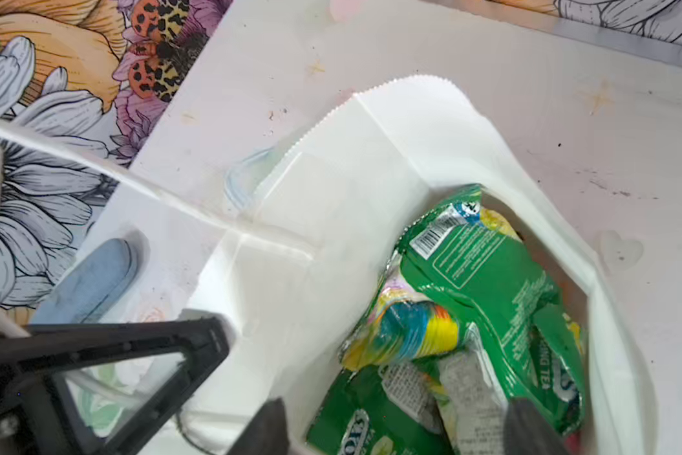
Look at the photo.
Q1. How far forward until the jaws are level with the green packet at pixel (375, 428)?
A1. 11.6 centimeters.

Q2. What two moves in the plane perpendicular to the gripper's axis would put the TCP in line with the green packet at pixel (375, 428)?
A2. Left by 1.5 centimeters / down by 17.2 centimeters.

